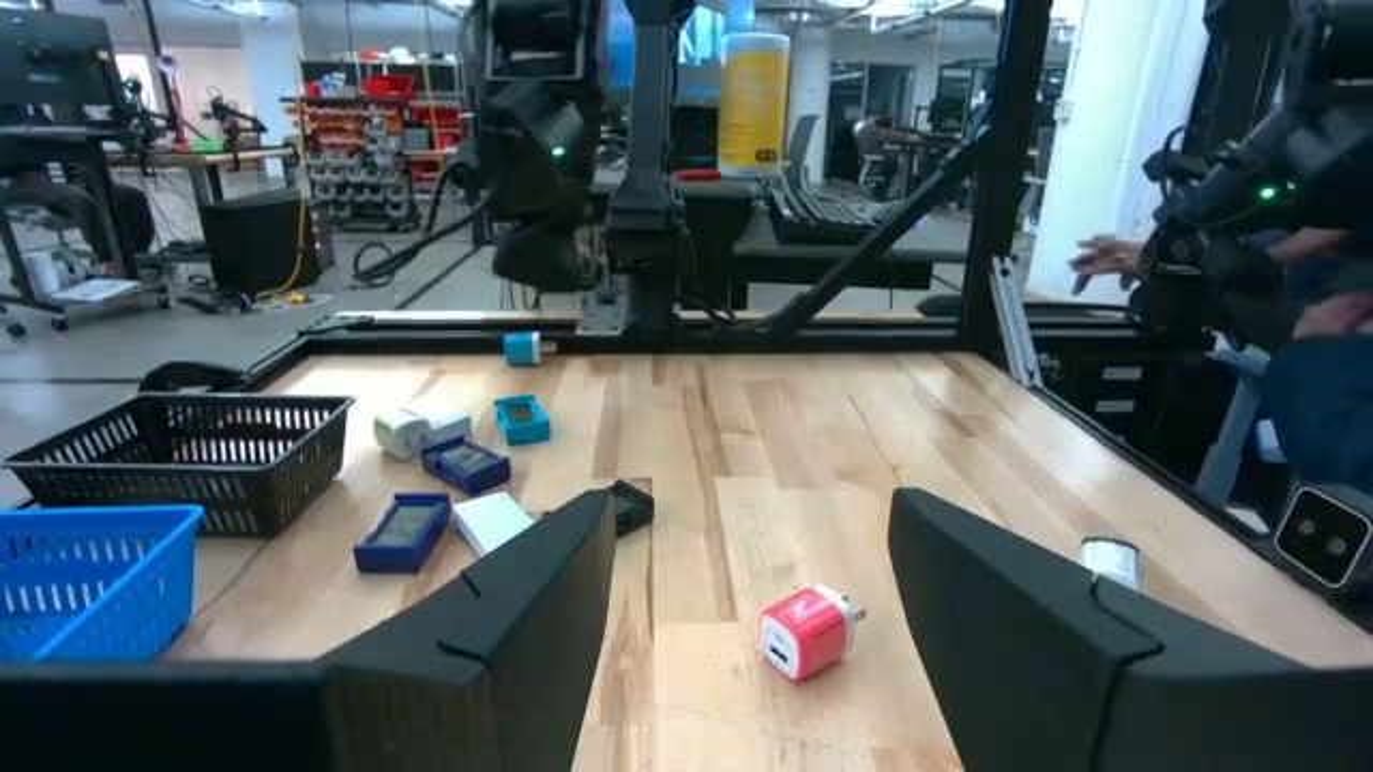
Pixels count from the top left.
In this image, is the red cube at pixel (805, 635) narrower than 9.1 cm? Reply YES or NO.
YES.

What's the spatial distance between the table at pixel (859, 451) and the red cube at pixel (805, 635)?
Approx. 26.1 cm.

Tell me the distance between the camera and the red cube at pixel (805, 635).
Approx. 30.5 cm.

